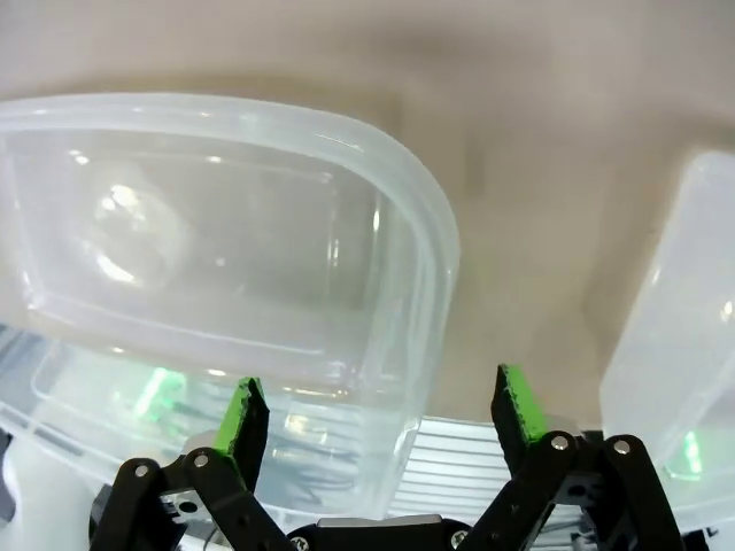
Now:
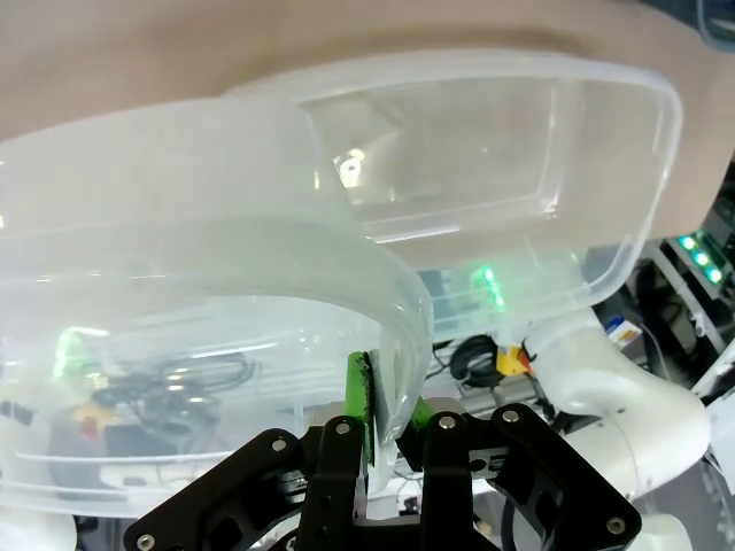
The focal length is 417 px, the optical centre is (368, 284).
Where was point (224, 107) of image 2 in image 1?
[701, 165]
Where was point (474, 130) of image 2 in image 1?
out of view
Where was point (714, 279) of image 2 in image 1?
out of view
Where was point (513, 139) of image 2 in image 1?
out of view
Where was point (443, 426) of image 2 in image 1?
on the gripper
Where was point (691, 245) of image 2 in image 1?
out of view
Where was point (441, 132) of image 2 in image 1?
out of view
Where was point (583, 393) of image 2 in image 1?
out of view
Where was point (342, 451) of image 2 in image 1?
on the gripper
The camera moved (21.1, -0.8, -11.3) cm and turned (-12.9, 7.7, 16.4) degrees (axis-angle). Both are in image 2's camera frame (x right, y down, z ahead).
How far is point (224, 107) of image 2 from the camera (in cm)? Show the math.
Same point in image 1: (701, 165)
Lens distortion: too large to triangulate
Depth by eye: about 25.8 cm
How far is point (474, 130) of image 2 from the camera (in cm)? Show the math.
Same point in image 1: out of view, so can't triangulate
Depth by eye: about 30.6 cm
